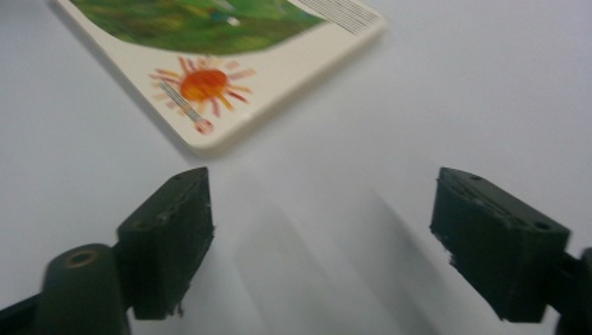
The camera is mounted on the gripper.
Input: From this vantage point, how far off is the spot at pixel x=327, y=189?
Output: 126 mm
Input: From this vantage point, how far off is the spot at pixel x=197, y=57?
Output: 152 mm
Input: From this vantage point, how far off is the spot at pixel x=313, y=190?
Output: 126 mm
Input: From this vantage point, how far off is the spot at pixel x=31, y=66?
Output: 168 mm
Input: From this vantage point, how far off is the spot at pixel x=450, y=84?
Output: 156 mm
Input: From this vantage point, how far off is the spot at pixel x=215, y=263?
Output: 112 mm
